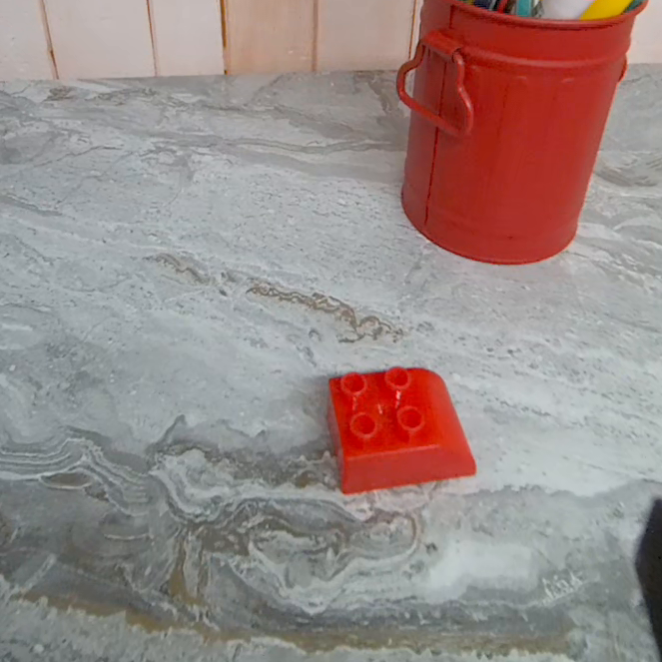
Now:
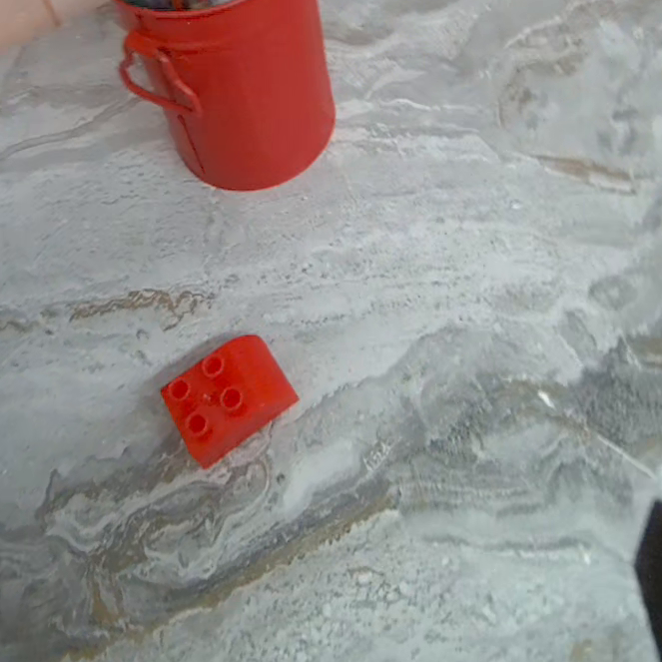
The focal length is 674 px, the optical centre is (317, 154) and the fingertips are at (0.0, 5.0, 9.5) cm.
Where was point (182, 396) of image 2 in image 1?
[354, 392]
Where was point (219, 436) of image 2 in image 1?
[376, 459]
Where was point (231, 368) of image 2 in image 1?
[418, 390]
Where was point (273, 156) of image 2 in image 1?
[508, 227]
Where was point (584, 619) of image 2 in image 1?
out of view
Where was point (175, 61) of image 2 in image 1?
[466, 66]
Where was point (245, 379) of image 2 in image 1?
[432, 409]
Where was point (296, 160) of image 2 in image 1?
[528, 246]
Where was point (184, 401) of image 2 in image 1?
[355, 398]
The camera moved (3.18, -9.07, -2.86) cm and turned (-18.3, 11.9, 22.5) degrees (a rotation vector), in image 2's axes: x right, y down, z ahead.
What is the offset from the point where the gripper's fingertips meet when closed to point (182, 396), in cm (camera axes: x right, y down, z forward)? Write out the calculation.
In image 1: (354, 392)
Lens distortion: small
Corrected for the turn = (354, 392) rotated by (18.3, -11.9, -22.5) degrees = (261, 169)
Shift in y = 169 - 396 = -227 px
Pixels from centre = 169 - 154 = 15 px
Depth = (focal length · move down - pixels from centre · move ahead) / shift = (674 · (-9.07) - 15 · (-2.86)) / (-227) = (-6113.18 - (-42.9)) / (-227) = -6070.28 / (-227) = 26.7 cm
Right of the camera ≈ -5.4 cm
Down from the camera ≈ 9.0 cm
From the fingertips = (right, down, depth) - fingertips = (-5.4, 9.0, 26.7) - (0.0, 5.0, 9.5) = (-5.4, 4.0, 17.2) cm
Is that point where the fingertips would close? no
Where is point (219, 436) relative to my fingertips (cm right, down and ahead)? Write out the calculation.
In image 1: (376, 459)
Lens distortion: small
Corrected for the turn = (376, 459) rotated by (18.3, -11.9, -22.5) degrees = (302, 213)
Shift in y = 213 - 436 = -223 px
Pixels from centre = 213 - 154 = 59 px
Depth = (focal length · move down - pixels from centre · move ahead) / shift = (674 · (-9.07) - 59 · (-2.86)) / (-223) = (-6113.18 - (-168.74)) / (-223) = -5944.44 / (-223) = 26.7 cm
Right of the camera ≈ -3.9 cm
Down from the camera ≈ 10.4 cm
From the fingertips = (right, down, depth) - fingertips = (-3.9, 10.4, 26.7) - (0.0, 5.0, 9.5) = (-3.9, 5.4, 17.2) cm
Is that point where the fingertips would close? no
